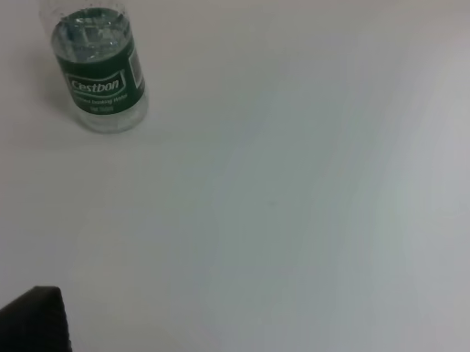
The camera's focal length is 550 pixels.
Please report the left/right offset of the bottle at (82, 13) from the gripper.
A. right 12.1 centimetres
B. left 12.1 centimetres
B
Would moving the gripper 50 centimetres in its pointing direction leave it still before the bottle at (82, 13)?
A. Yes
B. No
B
